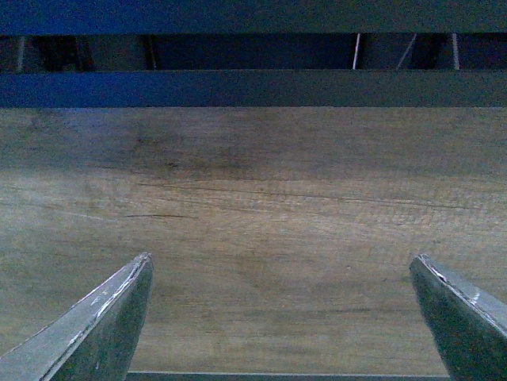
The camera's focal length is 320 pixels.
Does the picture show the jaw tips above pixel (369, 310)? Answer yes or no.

Yes.

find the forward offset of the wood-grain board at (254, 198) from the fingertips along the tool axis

17.2 cm.

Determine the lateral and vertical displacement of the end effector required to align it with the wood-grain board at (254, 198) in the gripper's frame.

Left 0.7 cm, then down 7.8 cm.

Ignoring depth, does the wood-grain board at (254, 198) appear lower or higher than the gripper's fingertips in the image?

Higher.

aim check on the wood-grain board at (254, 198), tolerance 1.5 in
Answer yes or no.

No.

